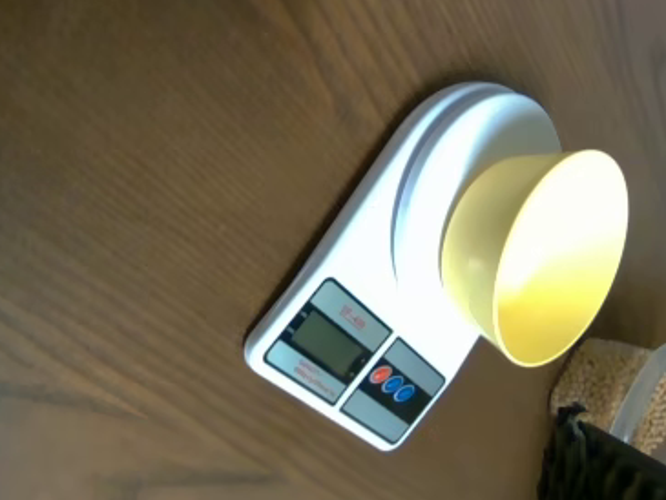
* **the bowl located at <542, 287> width across:** 11.4 centimeters
* **line length the scale located at <364, 338> to the bowl located at <542, 287>:** 12.2 centimeters
* **the scale located at <364, 338> depth estimate:** 33.3 centimeters
